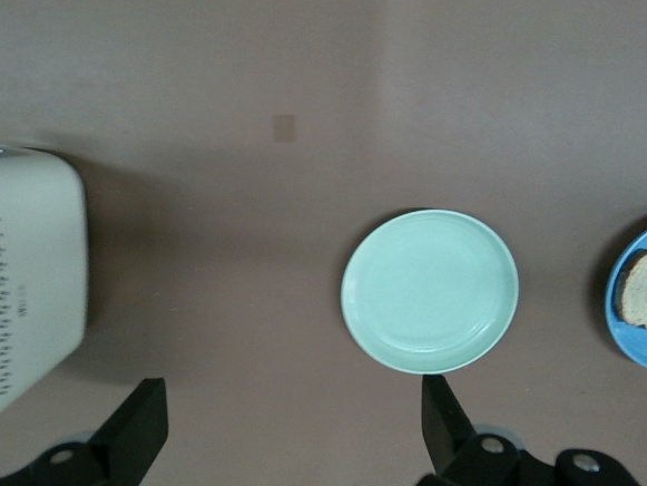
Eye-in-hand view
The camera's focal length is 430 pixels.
Looking at the gripper, is the toaster located at (21, 285) off to its left or its right?

left

Gripper needs to go left or right to reach the pale green plate located at (430, 290)?

right

How far ahead, along the approach direction, is the pale green plate located at (430, 290) from the gripper fingers? (Unit: cm) Roughly is fine. Number only.

34

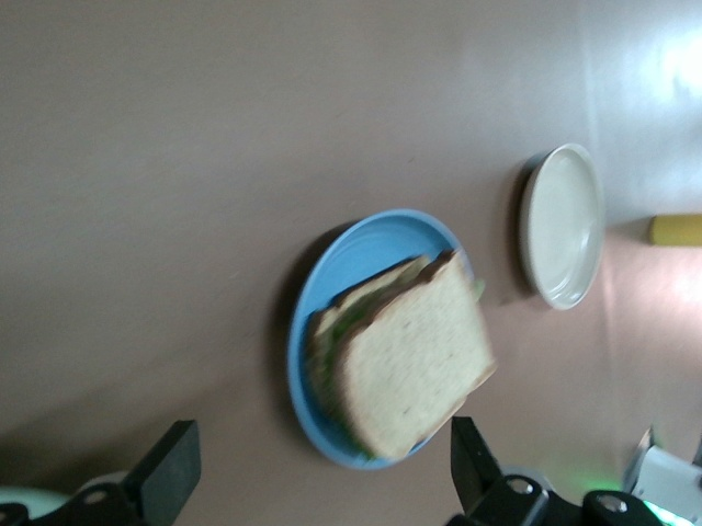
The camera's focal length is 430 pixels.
How far ahead, along the approach direction, is the blue plate located at (329, 285) from the gripper fingers? (Unit: cm) Roughly is fine. Number only.

15

